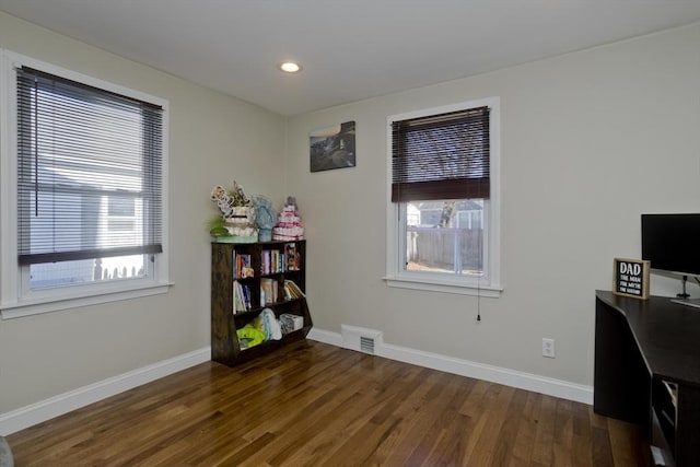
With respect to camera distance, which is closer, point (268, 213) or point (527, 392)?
point (527, 392)

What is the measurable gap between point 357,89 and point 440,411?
8.84ft

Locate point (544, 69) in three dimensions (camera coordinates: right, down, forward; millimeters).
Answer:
(1439, -1216, 2615)

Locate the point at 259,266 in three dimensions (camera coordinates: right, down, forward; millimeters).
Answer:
(-848, 308, 3314)

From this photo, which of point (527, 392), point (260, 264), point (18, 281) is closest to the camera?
point (18, 281)

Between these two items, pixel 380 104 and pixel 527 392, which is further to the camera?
pixel 380 104

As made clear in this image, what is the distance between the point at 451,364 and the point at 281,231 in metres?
2.08

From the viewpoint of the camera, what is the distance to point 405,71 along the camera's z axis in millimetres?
2832

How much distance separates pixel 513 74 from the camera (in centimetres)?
273

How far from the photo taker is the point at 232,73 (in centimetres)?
289

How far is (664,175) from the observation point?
2.25 m

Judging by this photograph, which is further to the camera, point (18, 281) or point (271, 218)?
point (271, 218)

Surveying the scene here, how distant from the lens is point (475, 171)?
289 centimetres

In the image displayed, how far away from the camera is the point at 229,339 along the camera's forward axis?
308 centimetres

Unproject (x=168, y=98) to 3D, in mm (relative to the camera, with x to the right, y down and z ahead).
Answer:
(-1499, -1114, 2922)

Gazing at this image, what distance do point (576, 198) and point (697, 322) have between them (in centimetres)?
107

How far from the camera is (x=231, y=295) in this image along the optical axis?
3.12 meters

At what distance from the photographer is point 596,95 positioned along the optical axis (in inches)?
96.2

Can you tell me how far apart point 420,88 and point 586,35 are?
1.25m

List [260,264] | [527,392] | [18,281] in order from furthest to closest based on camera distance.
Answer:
[260,264], [527,392], [18,281]

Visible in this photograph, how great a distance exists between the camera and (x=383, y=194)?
3.37 metres

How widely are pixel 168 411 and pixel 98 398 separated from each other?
578mm

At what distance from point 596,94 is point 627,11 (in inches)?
21.2
